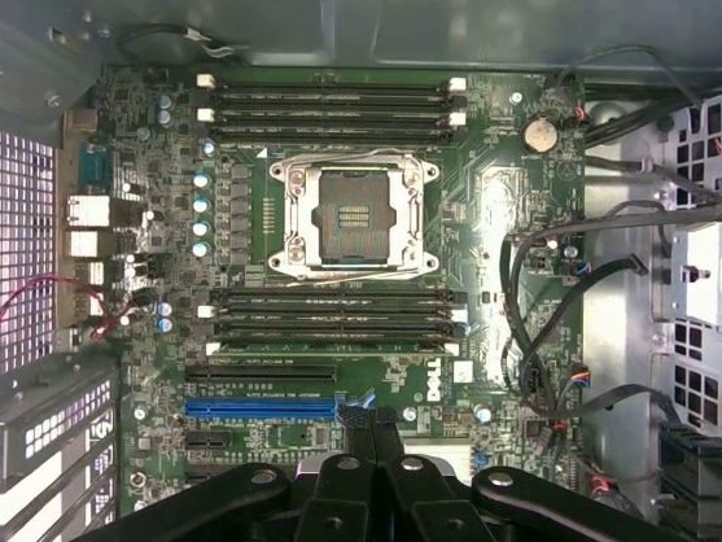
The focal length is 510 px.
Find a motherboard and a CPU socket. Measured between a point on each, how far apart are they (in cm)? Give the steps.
Motherboard: pixel (294, 230), depth ≈ 31.2 cm
CPU socket: pixel (354, 208), depth ≈ 31.3 cm
Offset across the image ≈ 3.9 cm
Depth offset = 31.3 - 31.2 = 0.1 cm
Distance = sqrt(offset across the image^2 + depth offset^2) = sqrt(3.9^2 + 0.1^2) = 3.9 cm
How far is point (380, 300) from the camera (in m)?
0.314
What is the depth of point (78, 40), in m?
0.243
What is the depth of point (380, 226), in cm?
31.3
